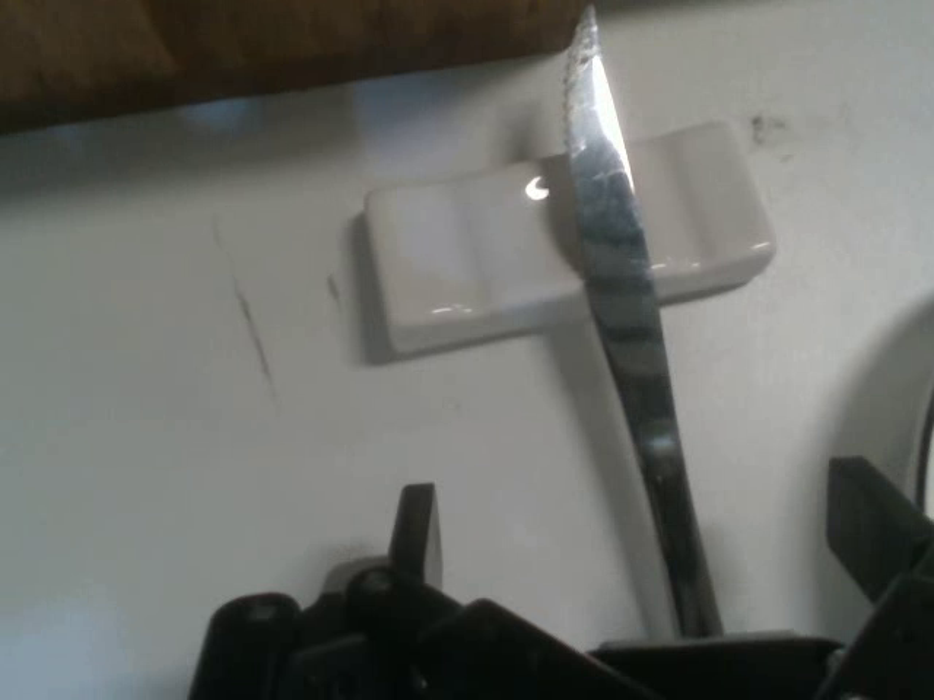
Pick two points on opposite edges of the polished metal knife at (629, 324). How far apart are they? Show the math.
Physical size ~ 1.6 cm
Opposite edges: (599, 331), (660, 319)
Apparent size = sqrt((660 - 599)**2 + (331 - 319)**2) = 62 px
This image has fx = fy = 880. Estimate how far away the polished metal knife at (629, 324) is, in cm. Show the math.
Distance = focal length * physical size / apparent size = 880 * 1.6 / 62 = 22.7 cm
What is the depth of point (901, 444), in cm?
23.4
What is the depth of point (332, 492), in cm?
22.6
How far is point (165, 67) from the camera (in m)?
0.24
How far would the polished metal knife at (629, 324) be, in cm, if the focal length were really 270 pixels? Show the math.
Distance = focal length * physical size / apparent size = 270 * 1.6 / 62 = 7.0 cm
